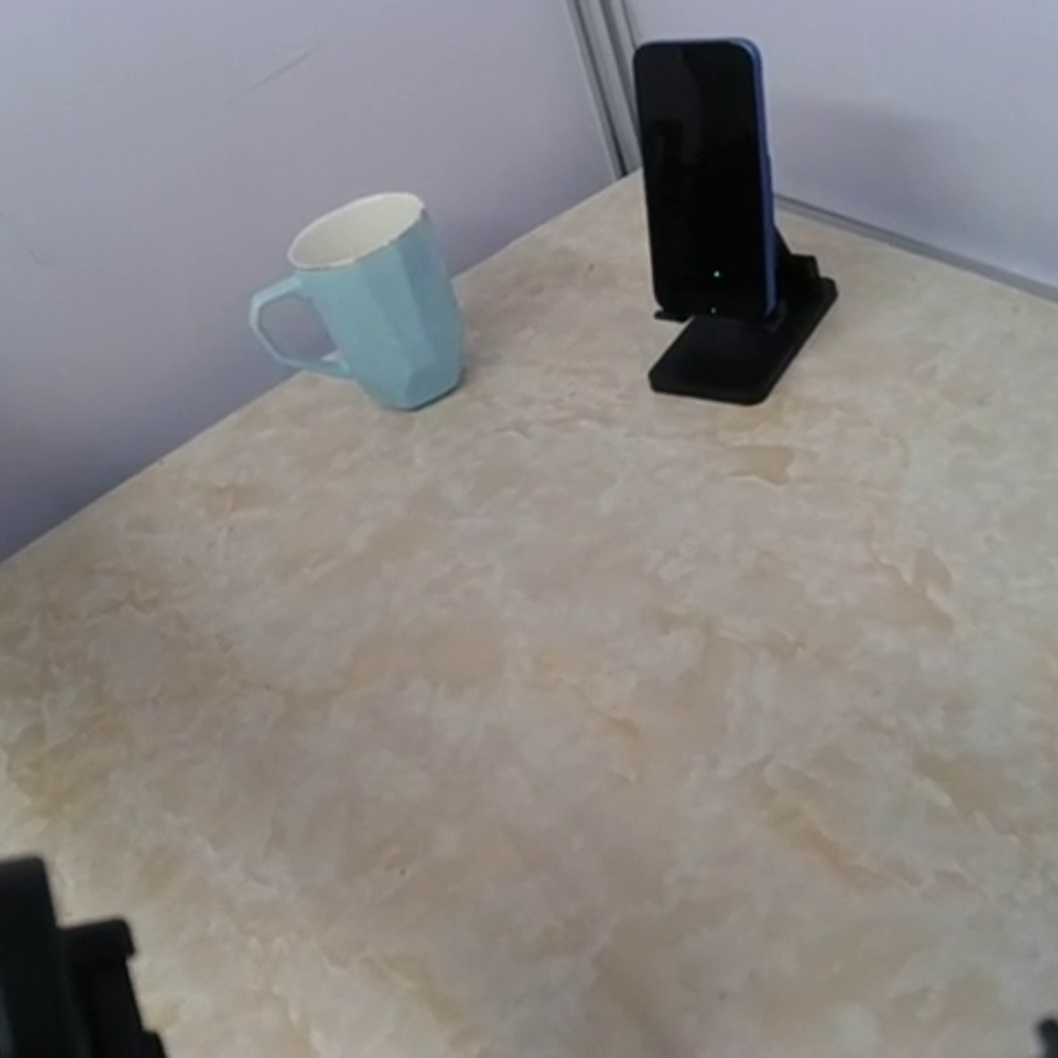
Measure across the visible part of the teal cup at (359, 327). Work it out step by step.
True size ≈ 11.9 cm
Edges: (322, 217), (385, 405)
Size in pixels = √((385 − 322)² + (405 − 217)²) = 198 px
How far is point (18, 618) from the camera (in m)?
0.644
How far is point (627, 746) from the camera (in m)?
0.443
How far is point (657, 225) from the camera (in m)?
0.586
